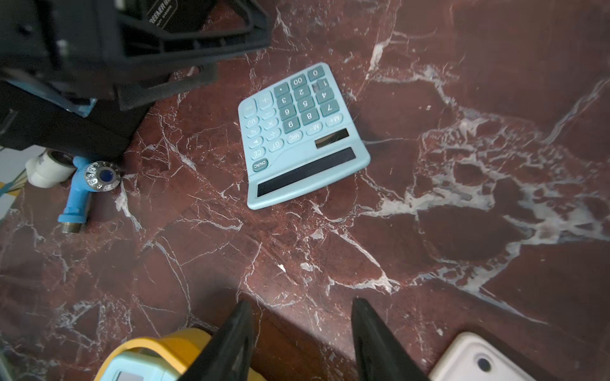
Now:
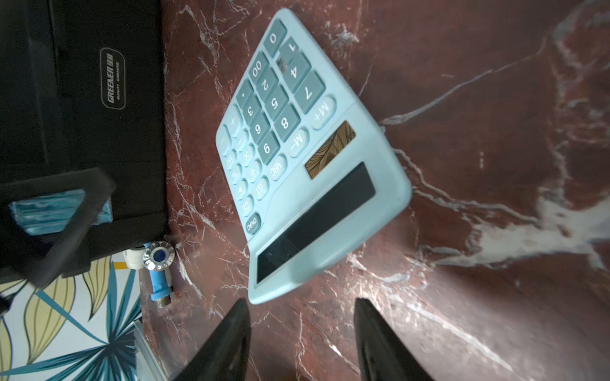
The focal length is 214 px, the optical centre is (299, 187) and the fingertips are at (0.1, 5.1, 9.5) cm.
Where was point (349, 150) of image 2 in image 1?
[343, 140]
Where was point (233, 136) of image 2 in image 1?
[260, 108]
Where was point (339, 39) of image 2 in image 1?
[347, 94]
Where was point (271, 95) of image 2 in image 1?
[303, 99]
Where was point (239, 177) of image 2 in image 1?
[257, 134]
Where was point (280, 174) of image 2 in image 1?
[296, 141]
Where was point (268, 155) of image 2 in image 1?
[290, 128]
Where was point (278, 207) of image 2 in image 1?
[287, 158]
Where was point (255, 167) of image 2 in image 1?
[276, 132]
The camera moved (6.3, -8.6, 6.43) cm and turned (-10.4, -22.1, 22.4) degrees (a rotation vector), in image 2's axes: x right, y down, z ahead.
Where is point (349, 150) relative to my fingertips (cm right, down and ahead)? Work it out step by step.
Match in image 1: (343, 140)
Lens distortion: small
With the camera's turn undone = (343, 140) rotated by (10.4, 22.1, -22.4) degrees = (409, 51)
Disparity in y = 51 - 150 = -99 px
Pixels from centre = 51 - 187 = -136 px
Depth = (focal length * move down - pixels from centre * move ahead) / disparity = (214 * (-8.6) - (-136) * 6.43) / (-99) = (-1840.4 - (-874.48)) / (-99) = -965.92 / (-99) = 9.8 cm
Right of the camera = (x - centre x) * depth / focal length = (349 - 299) * 9.8 / 214 = 2.3 cm
Down from the camera = (y - centre y) * depth / focal length = (150 - 187) * 9.8 / 214 = -1.7 cm
From the fingertips = (right, down, depth) - fingertips = (2.3, -1.7, 9.8) - (0.1, 5.1, 9.5) = (2.2, -6.8, 0.3) cm
Would closing now pinch that exact spot? no
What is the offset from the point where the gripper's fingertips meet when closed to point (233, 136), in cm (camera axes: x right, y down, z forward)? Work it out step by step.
Match in image 1: (260, 108)
Lens distortion: small
With the camera's turn undone = (260, 108) rotated by (10.4, 22.1, -22.4) degrees = (305, 70)
Disparity in x = 305 - 233 = 72 px
Pixels from centre = 305 - 299 = 6 px
Depth = (focal length * move right - pixels from centre * move ahead) / disparity = (214 * 6.3 - 6 * 6.43) / 72 = (1348.2 - 38.58) / 72 = 1309.62 / 72 = 18.2 cm
Right of the camera ~ -5.7 cm
Down from the camera ~ -4.0 cm
From the fingertips = (right, down, depth) - fingertips = (-5.7, -4.0, 18.2) - (0.1, 5.1, 9.5) = (-5.8, -9.1, 8.7) cm
Would closing now pinch that exact spot? no
